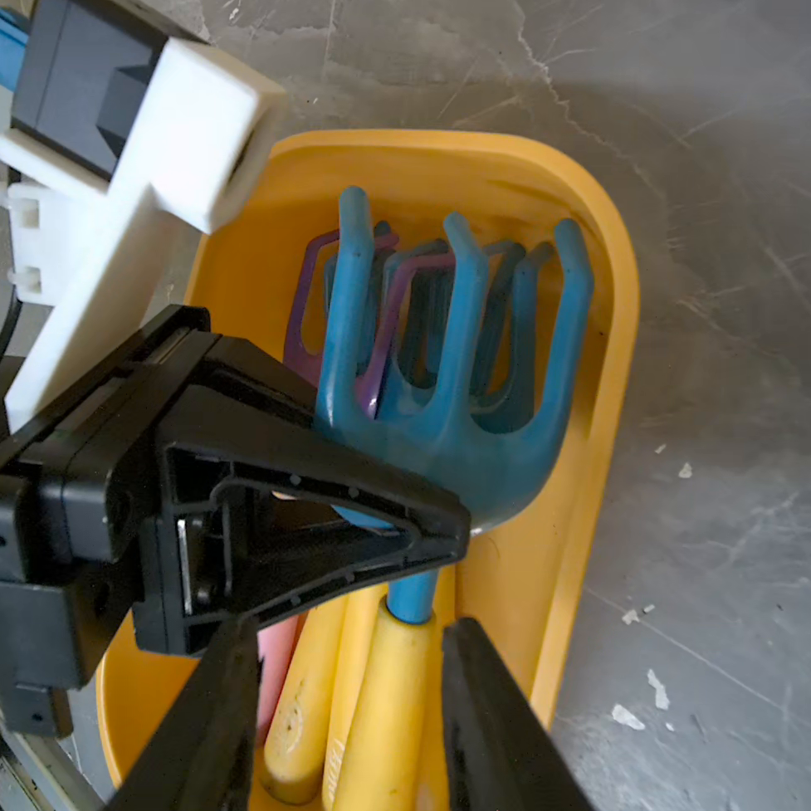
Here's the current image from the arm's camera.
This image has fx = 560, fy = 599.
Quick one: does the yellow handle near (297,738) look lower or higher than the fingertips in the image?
Lower

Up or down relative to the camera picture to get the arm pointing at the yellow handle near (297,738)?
Down

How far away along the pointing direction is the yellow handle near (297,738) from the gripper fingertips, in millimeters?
62 millimeters

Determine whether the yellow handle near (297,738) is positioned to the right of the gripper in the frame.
No

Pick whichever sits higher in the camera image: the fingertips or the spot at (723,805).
The fingertips

